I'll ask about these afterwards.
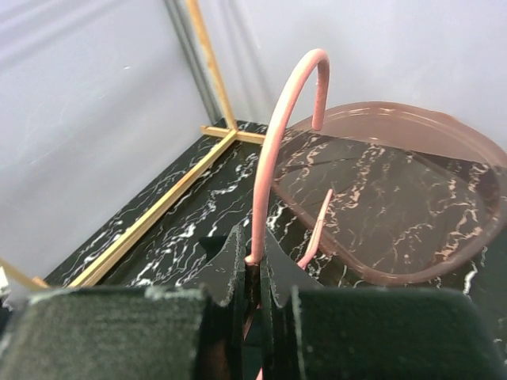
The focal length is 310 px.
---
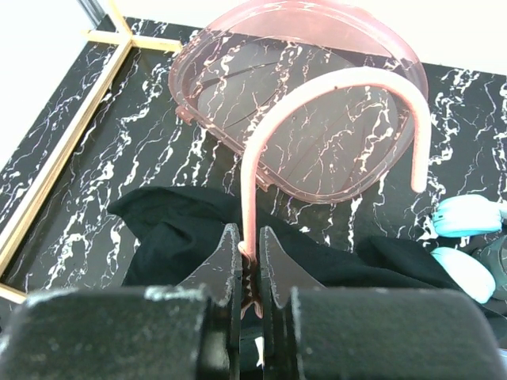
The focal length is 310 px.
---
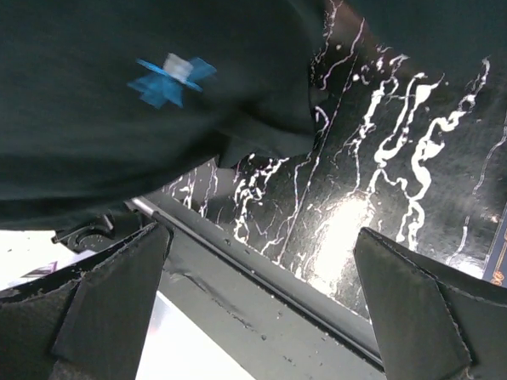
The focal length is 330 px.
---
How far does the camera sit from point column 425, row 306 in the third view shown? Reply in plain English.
I'd estimate 0.084 meters.
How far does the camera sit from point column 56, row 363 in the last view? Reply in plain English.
I'd say 0.073 meters.
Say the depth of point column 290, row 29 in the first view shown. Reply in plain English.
0.669 meters, roughly.
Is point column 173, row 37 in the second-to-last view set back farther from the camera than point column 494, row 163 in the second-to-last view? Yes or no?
Yes
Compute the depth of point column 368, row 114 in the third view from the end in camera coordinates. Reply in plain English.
I'd say 0.686 meters.
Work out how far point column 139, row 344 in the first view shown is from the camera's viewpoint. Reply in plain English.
It's about 0.031 meters away.
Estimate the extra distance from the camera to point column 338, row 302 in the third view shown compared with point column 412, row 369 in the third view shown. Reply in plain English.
Around 0.299 meters deeper.
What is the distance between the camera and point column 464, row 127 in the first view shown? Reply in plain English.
0.552 meters from the camera.
